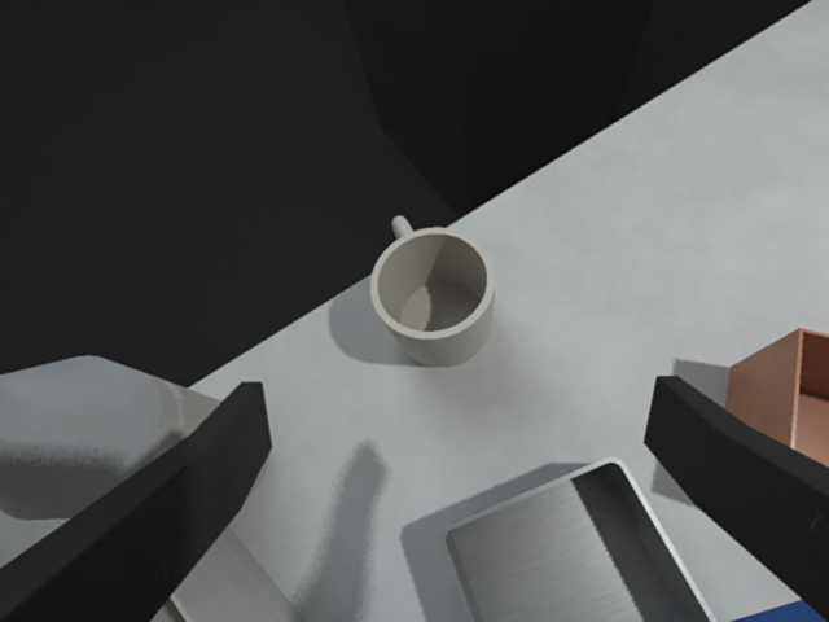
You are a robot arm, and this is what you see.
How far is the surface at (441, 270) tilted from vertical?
3°.

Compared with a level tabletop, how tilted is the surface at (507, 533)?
0°.

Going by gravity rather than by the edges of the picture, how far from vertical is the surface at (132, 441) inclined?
0°.

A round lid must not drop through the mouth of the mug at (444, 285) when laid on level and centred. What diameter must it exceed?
6 cm.

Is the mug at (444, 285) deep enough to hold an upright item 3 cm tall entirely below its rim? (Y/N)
Y.

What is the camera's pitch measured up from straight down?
26°.

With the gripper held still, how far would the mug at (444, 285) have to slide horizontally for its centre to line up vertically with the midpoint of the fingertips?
10 cm.

